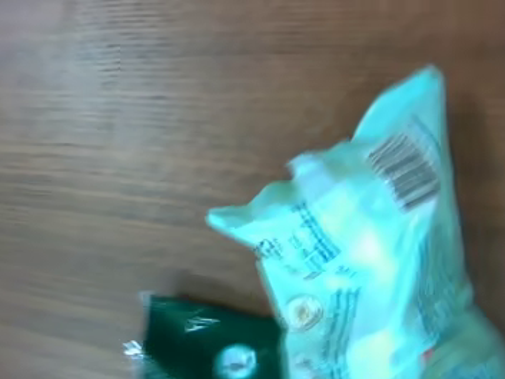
Find the true width of the barcode at pixel column 401, row 162. I need it in inches. Leave out the unit. 0.5
Give an estimate of the overall length of the barcode at pixel column 401, row 162. I need it in inches. Leave out the unit. 0.8
Camera-to-barcode at pixel column 401, row 162 range? I need it in inches. Leave out the unit. 5.2
